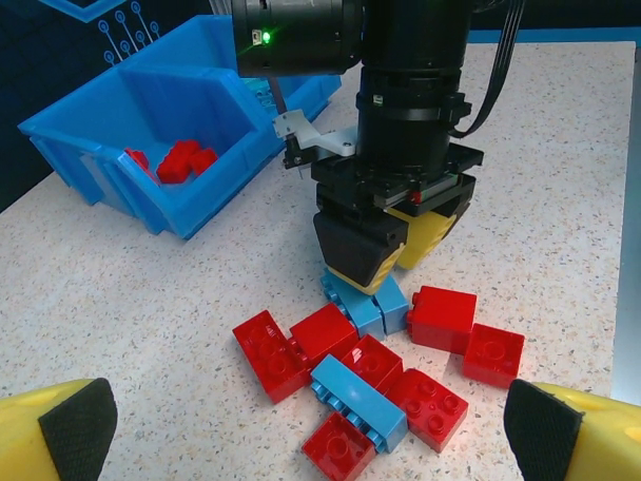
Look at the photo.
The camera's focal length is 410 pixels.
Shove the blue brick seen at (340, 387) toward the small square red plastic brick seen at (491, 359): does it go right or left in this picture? right
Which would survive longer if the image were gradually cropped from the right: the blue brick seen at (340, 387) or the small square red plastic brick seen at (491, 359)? the blue brick
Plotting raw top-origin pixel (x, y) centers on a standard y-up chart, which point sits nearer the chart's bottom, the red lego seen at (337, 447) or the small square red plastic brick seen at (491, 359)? the small square red plastic brick
